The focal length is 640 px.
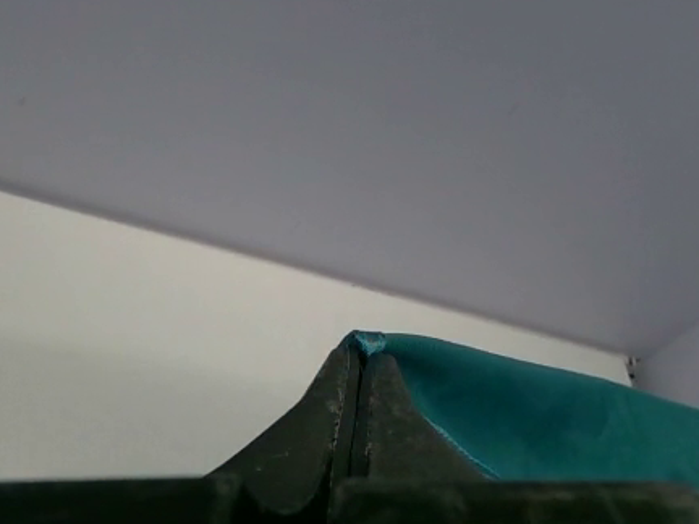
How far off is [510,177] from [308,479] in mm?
689

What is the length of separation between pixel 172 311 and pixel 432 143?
0.343m

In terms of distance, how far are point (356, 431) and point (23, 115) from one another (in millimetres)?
668

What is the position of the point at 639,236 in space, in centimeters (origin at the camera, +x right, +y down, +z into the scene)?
(38.2, -3.3, 80.9)

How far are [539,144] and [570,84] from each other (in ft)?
0.258

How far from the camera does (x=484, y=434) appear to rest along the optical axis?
0.231m

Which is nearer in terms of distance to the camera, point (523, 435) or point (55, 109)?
point (523, 435)

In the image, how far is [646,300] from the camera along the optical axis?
3.037 ft

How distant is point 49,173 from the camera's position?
71.3 centimetres

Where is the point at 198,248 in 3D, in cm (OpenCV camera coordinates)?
(-18.4, -1.6, 79.1)

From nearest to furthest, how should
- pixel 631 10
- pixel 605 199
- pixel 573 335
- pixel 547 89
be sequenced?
pixel 631 10 → pixel 547 89 → pixel 605 199 → pixel 573 335

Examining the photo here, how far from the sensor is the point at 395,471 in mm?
77

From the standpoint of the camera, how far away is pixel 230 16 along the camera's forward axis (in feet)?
1.877

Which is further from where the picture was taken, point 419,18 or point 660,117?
point 660,117

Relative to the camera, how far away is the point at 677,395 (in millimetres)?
975

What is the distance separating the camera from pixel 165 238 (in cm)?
77.7

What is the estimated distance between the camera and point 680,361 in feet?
3.239

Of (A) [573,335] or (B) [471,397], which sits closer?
(B) [471,397]

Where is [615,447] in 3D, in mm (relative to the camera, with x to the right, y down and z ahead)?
(110, 76, 251)

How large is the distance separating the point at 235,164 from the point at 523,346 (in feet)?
1.710

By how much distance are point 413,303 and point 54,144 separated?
490mm

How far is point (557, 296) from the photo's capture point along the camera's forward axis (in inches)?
36.01

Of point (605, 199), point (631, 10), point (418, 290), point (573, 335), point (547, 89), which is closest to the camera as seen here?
point (631, 10)
